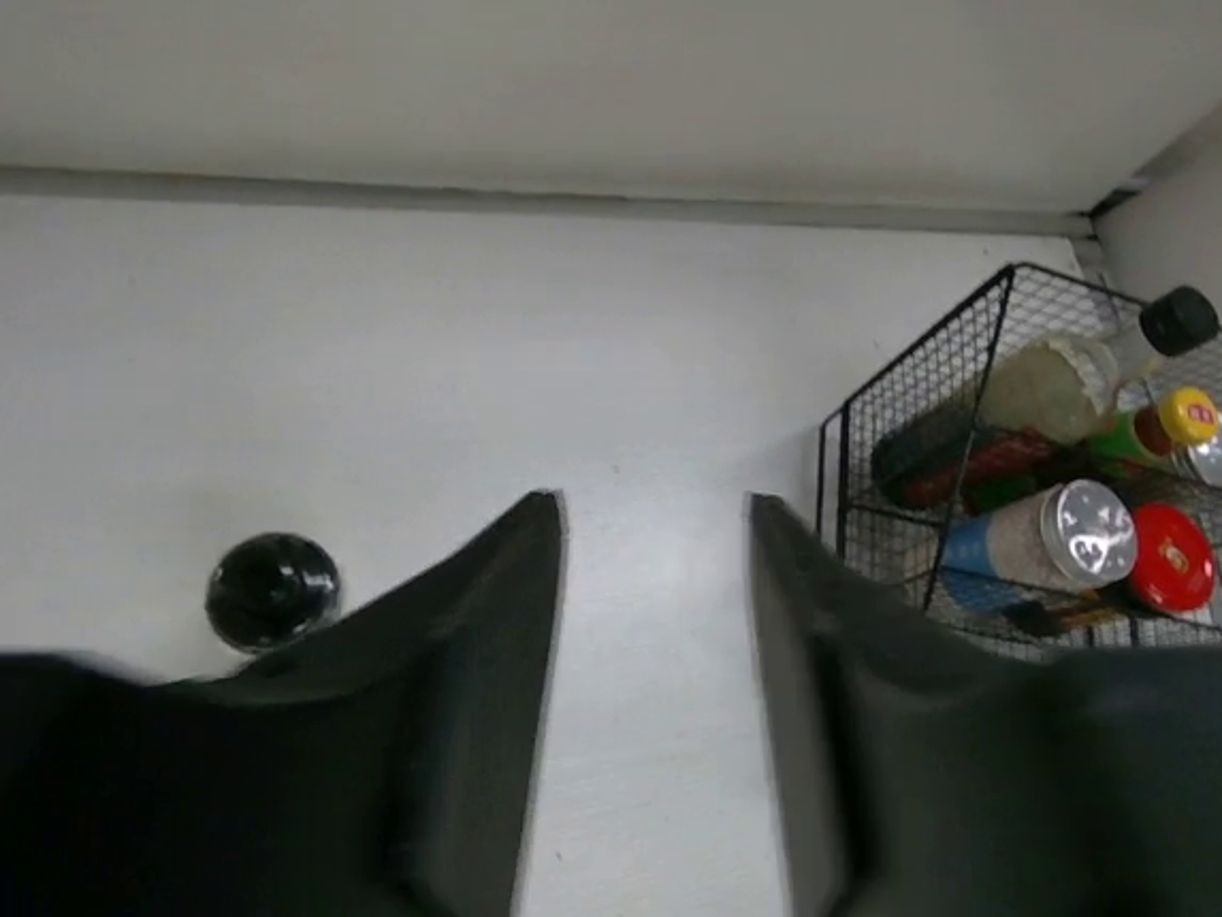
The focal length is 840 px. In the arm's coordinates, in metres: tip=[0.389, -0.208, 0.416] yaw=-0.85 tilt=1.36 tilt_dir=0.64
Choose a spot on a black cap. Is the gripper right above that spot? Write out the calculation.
Black cap: pixel (1178, 320)
Where the gripper would land: (457, 730)
Gap right in the picture ~ 0.290 m
Gap up in the picture ~ 0.162 m
Picture right, in the arm's axes = (cos(yaw), sin(yaw)) = (cos(-0.85), sin(-0.85)) = (0.660, -0.751)
Picture up, in the arm's axes = (-sin(yaw), cos(yaw)) = (0.751, 0.660)
Move = gap right * picture right + gap up * picture up = 0.290 * (0.660, -0.751) + 0.162 * (0.751, 0.660) = (0.313, -0.111) m
New position = tip + move = (0.389, -0.208) + (0.313, -0.111) = (0.702, -0.319) m
Length of the move = sqrt(0.313**2 + (-0.111)**2) = 0.332 m
Lined up (within 0.02 m)? 0.332 >= 0.02, so no
